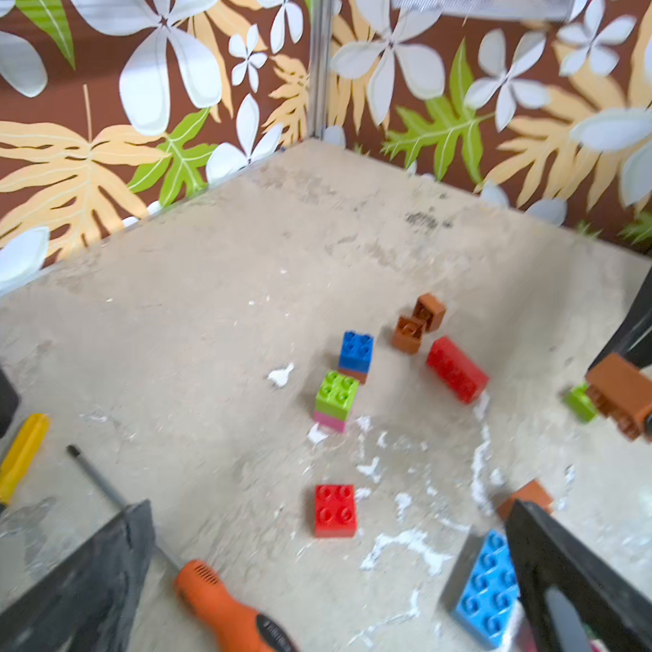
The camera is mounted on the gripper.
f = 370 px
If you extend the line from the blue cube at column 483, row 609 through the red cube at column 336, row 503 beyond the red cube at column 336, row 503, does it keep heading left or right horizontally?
Left.
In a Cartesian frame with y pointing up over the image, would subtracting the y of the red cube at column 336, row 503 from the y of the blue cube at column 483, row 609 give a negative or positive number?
Negative.
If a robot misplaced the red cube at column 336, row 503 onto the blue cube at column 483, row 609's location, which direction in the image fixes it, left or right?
Left.
